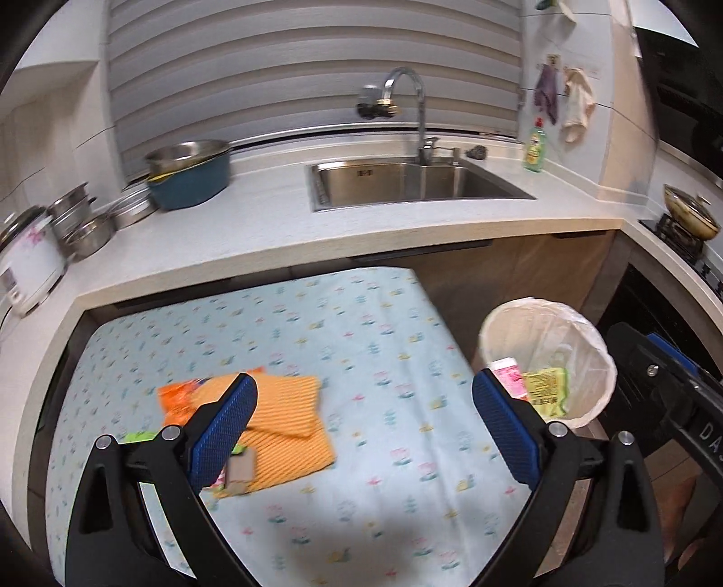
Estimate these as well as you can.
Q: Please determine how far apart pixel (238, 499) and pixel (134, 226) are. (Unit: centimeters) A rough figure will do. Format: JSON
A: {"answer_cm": 78}
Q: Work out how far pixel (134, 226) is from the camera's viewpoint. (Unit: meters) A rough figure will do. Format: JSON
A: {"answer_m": 0.59}
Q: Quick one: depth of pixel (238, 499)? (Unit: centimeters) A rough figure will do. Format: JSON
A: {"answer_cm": 20}
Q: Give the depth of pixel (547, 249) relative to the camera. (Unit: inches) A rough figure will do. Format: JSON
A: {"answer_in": 24}
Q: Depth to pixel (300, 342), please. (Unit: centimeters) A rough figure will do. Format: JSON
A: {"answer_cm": 36}
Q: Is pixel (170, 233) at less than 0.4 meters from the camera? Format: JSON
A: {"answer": false}
